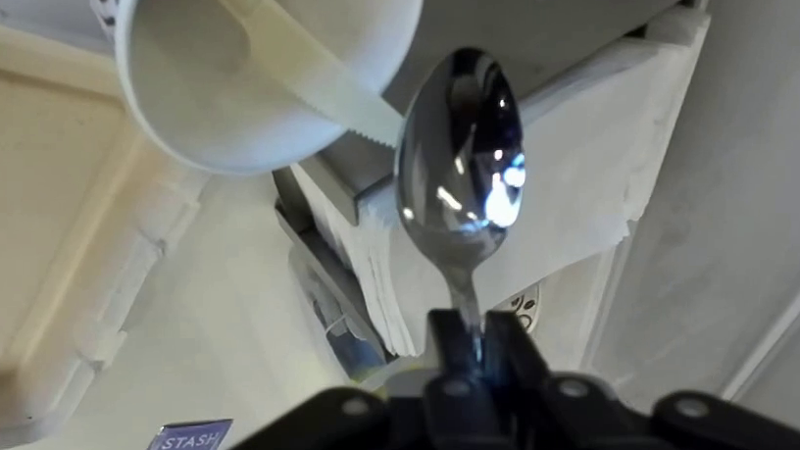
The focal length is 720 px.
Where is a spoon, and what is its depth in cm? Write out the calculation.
Location: (459, 165)
Endpoints: (393, 178), (522, 187)
Size in pixels = sqrt((522 - 393)^2 + (187 - 178)^2) = 129 px
Actual size: about 3.3 cm
Depth = focal length * actual size / size in pixels = 720 * 3.3 / 129 = 18.4 cm
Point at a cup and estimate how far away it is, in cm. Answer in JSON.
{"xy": [188, 97], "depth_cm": 21.5}
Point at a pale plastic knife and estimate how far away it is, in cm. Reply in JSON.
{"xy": [288, 43], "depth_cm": 21.7}
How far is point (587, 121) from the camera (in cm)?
27.5
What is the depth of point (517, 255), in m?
0.327
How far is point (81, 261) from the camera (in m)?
0.356
